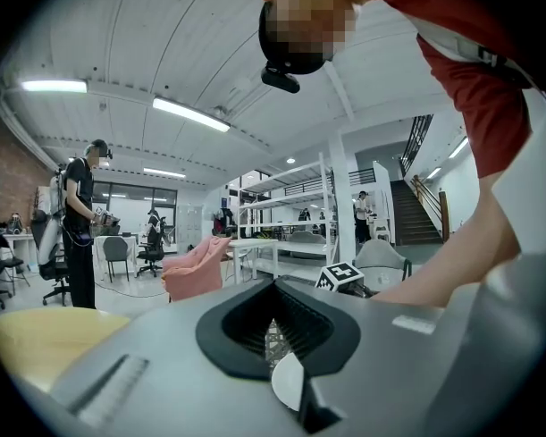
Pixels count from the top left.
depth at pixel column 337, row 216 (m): 2.1
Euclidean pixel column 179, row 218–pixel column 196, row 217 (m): 0.7
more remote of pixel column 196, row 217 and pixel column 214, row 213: pixel column 214, row 213
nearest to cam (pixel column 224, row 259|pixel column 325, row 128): pixel column 325, row 128
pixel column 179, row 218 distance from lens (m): 4.5
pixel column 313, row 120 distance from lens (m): 2.1
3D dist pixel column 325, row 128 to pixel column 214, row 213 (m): 5.4
